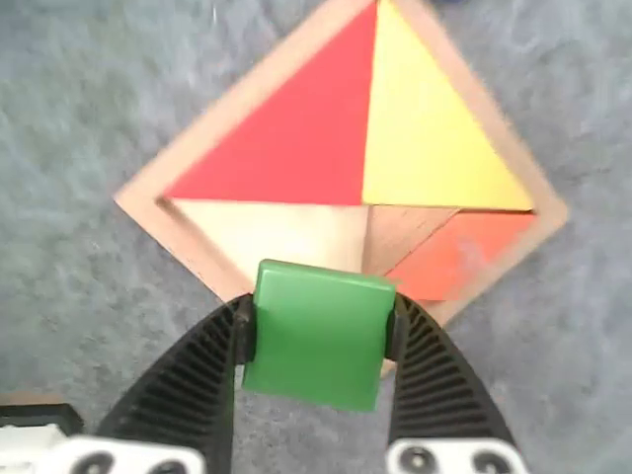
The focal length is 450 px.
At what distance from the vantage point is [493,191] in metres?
0.174

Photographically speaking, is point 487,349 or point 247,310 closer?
point 247,310

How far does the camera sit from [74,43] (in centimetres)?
14.6

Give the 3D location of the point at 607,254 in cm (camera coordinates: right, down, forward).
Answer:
(13.3, 1.0, 20.2)

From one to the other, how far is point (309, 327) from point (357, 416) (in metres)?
0.100

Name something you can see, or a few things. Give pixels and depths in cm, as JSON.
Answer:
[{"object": "tray", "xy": [138, 199], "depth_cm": 15.2}, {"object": "red triangle", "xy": [296, 137], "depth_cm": 15.6}, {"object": "green square", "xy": [316, 347], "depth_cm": 12.5}, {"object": "yellow triangle", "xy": [426, 137], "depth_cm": 16.5}]

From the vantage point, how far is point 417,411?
0.284 feet

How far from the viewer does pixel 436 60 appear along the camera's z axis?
0.523 ft

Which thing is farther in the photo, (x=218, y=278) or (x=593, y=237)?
(x=593, y=237)

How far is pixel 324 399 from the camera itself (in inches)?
5.03

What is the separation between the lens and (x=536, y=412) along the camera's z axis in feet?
0.721

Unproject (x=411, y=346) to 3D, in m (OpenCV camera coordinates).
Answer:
(0.024, 0.027, 0.108)

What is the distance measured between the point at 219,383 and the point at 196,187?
0.080 meters

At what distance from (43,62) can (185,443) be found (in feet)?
0.430

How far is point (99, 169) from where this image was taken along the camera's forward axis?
0.514 ft

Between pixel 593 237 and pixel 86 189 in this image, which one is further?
pixel 593 237

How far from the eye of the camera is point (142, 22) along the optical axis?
0.147 m

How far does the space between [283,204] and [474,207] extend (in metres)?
0.074
